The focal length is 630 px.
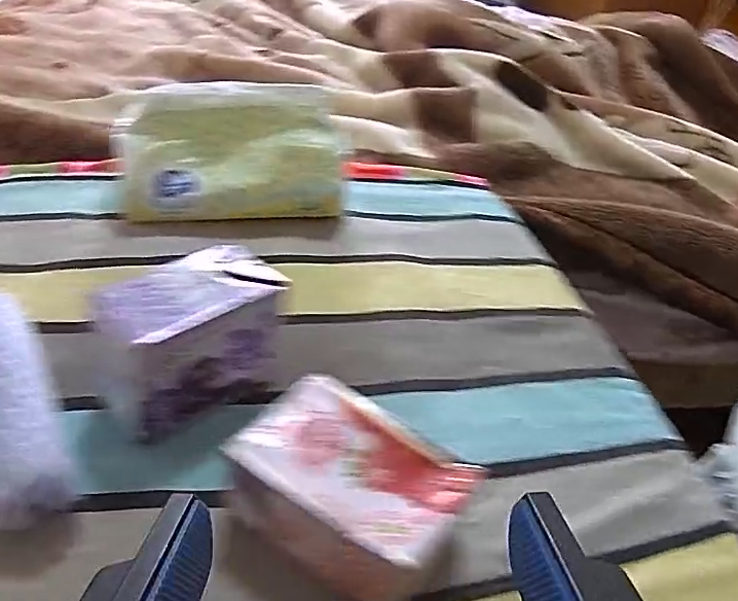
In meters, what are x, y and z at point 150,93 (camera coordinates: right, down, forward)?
(-0.132, -0.128, 0.355)

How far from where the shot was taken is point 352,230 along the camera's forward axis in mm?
383

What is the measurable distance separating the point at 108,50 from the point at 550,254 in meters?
0.62

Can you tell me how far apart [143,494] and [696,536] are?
0.23m

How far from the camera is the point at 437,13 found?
863mm

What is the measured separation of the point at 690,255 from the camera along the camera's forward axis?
0.56 m

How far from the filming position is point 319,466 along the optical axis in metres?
0.19

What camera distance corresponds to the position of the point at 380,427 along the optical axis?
0.21 m

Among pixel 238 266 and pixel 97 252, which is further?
pixel 97 252

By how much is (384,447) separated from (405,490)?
1.8 cm

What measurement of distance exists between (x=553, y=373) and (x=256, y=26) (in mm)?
853

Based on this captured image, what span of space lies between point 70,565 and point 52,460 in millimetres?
36

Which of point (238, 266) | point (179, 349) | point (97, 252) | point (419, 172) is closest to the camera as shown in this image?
point (179, 349)

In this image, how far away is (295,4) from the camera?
1.12 meters

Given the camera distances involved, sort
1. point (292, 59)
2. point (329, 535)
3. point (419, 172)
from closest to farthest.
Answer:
1. point (329, 535)
2. point (419, 172)
3. point (292, 59)

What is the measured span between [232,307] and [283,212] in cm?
15.4

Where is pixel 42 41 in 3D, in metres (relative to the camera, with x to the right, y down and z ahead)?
(-0.420, -0.342, 0.694)

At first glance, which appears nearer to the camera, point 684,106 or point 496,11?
point 496,11

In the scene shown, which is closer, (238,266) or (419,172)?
(238,266)

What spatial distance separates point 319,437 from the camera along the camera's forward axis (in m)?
0.20

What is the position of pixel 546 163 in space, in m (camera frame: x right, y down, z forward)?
(0.196, -0.154, 0.674)

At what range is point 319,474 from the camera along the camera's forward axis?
19.2 centimetres

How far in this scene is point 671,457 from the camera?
268mm
